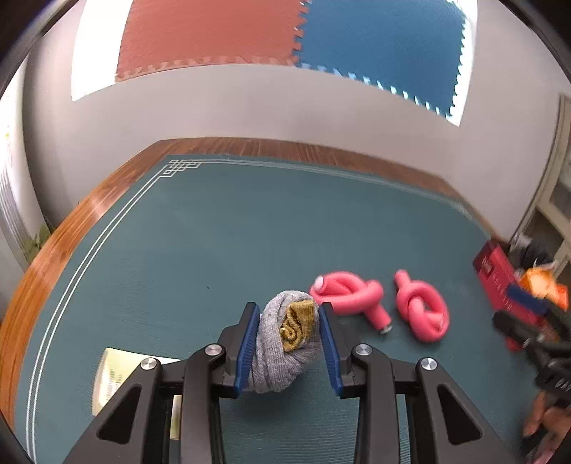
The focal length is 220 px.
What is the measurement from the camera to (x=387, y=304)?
7.64 inches

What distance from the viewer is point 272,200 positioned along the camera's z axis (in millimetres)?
303

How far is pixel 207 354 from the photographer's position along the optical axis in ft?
0.236

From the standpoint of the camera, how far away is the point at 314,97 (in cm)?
50.0

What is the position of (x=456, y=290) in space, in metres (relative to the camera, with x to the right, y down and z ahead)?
(0.216, 0.050, 0.220)

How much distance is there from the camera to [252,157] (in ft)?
1.391

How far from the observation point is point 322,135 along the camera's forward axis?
0.573m

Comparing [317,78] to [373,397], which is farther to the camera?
[317,78]

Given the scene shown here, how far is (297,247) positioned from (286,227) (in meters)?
0.035

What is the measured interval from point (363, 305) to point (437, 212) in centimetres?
36.1

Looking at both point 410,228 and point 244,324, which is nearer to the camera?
point 244,324

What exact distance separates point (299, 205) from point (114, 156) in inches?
27.55

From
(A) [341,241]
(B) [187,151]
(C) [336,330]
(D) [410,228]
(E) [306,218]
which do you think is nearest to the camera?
(C) [336,330]

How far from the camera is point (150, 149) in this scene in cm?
45.4

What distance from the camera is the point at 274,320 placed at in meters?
0.107

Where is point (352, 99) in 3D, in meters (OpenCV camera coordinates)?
(0.184, -0.436, 0.501)

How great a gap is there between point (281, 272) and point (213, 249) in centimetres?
7.4

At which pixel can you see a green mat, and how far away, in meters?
(214, 232), 0.237 meters

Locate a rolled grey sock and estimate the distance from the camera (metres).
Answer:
[285, 356], 0.100 metres
